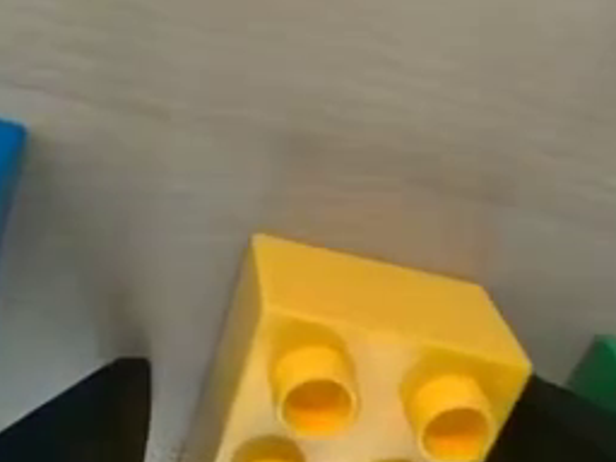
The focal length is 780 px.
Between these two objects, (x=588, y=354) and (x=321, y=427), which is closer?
(x=321, y=427)

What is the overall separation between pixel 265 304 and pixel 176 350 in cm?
2.3

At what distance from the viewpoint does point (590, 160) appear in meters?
0.09

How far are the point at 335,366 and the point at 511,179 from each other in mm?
31

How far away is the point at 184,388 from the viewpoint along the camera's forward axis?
0.334ft

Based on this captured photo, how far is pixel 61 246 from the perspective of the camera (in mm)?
91

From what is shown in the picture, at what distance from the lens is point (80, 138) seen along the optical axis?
8.5 centimetres

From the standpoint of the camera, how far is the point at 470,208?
9.4 cm

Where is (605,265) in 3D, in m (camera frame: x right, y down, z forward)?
(0.036, 0.004, 0.099)

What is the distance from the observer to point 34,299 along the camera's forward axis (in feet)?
0.31

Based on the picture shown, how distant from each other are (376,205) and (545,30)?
0.03m

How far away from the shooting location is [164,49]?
0.08 metres

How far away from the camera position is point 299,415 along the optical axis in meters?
0.08

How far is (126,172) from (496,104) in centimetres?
4.2

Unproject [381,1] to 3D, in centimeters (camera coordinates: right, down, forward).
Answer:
(0.7, -2.4, 8.2)

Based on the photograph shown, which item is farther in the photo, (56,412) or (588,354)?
(588,354)

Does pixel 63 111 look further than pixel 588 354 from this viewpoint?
No

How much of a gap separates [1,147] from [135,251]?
0.02 m

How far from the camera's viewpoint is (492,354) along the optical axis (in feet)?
0.28

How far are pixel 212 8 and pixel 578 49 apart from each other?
3.9 centimetres

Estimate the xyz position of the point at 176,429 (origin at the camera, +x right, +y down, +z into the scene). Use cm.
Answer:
(-1.8, 2.7, 10.5)
